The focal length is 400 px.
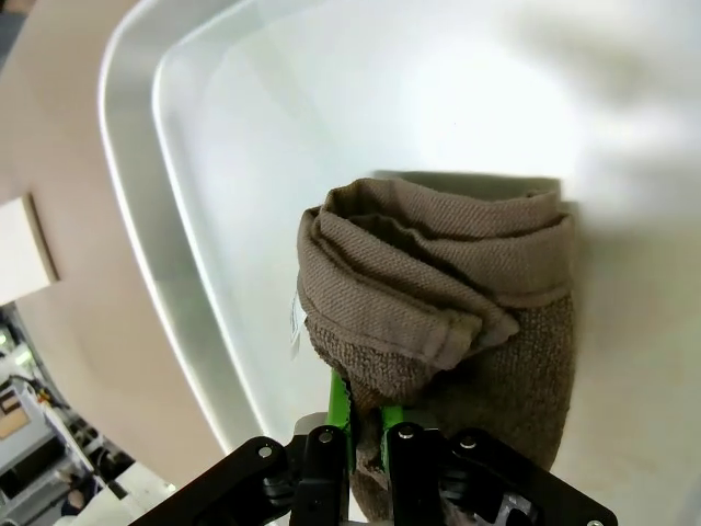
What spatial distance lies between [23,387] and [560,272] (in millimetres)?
3217

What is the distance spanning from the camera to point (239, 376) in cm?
22.2

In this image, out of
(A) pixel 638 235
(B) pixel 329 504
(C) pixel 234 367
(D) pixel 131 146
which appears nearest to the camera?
(B) pixel 329 504

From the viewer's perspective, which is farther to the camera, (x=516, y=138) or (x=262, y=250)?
(x=262, y=250)

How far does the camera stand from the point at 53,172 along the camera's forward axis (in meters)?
0.28

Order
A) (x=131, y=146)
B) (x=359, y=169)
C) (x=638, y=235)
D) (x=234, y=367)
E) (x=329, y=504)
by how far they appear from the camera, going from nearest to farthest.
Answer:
(x=329, y=504) < (x=638, y=235) < (x=359, y=169) < (x=131, y=146) < (x=234, y=367)

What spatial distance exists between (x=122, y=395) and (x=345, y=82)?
431 mm

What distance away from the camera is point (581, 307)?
0.377 ft

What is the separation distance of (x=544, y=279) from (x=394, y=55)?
0.08m

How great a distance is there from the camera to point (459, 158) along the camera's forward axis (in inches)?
4.63

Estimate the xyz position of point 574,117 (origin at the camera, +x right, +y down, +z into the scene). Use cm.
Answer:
(6.4, -4.3, 9.5)

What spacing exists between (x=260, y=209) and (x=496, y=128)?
0.10m

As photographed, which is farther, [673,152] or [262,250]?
[262,250]

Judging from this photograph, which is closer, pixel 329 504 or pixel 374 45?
pixel 329 504

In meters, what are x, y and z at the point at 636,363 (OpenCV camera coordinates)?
(0.099, 0.032, 0.110)

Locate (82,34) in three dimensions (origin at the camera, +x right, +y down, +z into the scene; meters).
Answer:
(-0.179, -0.158, 0.190)

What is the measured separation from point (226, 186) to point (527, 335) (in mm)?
137

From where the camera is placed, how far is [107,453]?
6.451 ft

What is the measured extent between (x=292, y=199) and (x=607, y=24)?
12.8 centimetres

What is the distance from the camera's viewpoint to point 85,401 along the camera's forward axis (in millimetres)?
556

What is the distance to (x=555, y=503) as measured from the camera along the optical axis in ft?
0.22

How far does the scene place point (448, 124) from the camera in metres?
0.12

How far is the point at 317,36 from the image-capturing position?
12.2 centimetres
